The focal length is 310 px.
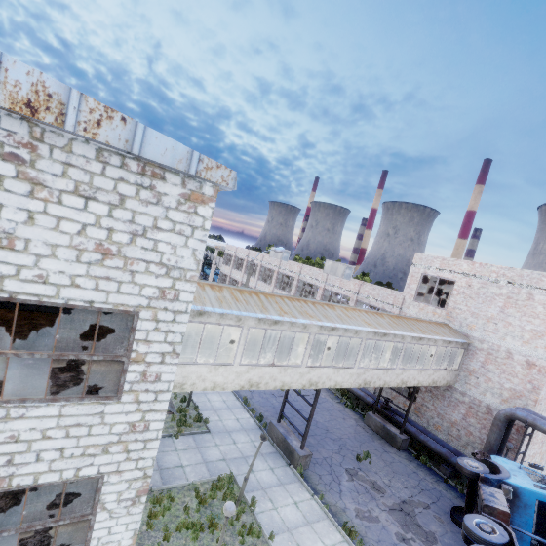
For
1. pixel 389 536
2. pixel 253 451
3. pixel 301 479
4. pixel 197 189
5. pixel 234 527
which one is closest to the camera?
pixel 197 189

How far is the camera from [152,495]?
1123 cm

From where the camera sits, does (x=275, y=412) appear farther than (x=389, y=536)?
Yes

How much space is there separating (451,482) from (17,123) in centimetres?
2303

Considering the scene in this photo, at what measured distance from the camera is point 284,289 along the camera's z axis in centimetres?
4754

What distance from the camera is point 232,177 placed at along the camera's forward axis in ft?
22.8

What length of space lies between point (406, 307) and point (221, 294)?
57.2 feet

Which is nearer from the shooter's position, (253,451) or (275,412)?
(253,451)

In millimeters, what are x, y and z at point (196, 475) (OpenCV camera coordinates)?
(-3238, 8551, 12766)

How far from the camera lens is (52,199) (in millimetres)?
5611

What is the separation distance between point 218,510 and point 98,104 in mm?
13283

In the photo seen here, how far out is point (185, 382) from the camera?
34.3ft

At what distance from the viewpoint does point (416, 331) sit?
56.0ft

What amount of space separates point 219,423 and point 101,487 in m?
10.4

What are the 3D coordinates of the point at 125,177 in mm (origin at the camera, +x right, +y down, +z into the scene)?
(-2905, -1852, 6143)

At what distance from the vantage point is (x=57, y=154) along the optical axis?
5535mm

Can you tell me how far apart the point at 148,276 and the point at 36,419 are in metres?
3.61

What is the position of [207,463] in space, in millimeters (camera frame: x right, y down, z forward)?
(-2961, 8565, 13600)

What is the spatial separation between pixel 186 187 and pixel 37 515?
35.6 ft

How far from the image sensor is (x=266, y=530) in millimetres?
11046

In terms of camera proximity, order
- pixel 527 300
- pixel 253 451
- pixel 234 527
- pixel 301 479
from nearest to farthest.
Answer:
pixel 234 527 < pixel 301 479 < pixel 253 451 < pixel 527 300

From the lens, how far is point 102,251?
20.2 feet

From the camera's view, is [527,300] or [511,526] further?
[527,300]
